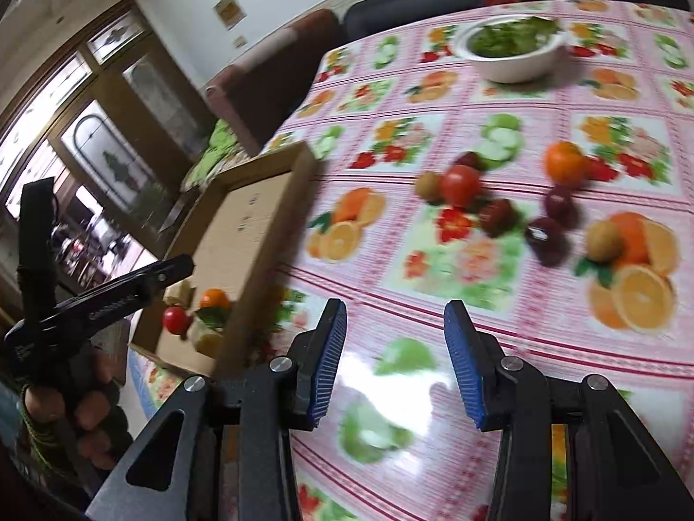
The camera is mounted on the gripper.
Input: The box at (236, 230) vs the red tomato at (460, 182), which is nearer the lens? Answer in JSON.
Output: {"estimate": "red tomato"}
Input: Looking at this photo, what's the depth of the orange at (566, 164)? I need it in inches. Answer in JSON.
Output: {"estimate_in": 7.3}
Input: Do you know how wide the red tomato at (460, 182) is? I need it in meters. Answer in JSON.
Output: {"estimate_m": 0.031}
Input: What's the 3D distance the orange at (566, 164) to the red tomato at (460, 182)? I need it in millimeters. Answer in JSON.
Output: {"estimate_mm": 82}
